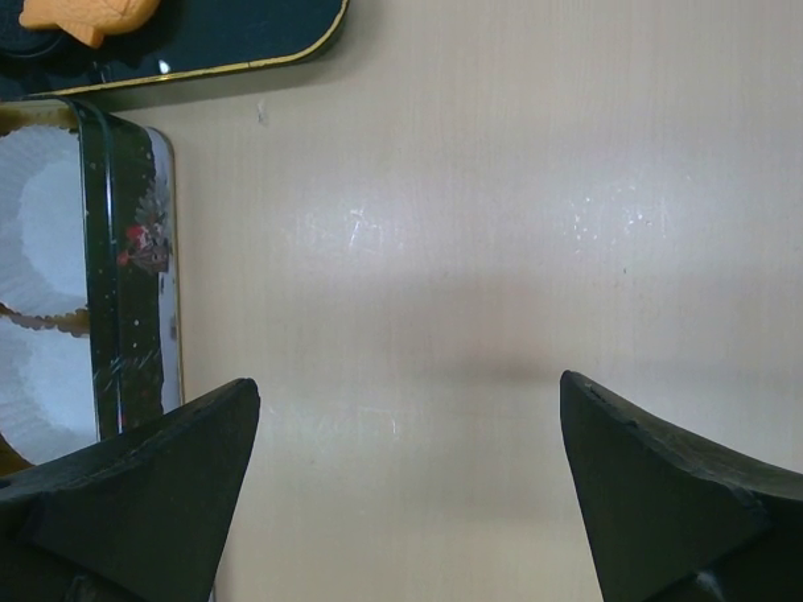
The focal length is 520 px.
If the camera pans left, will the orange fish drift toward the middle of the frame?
yes
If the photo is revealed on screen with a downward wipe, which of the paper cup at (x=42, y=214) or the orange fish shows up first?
the orange fish
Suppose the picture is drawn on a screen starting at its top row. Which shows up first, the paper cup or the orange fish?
the orange fish
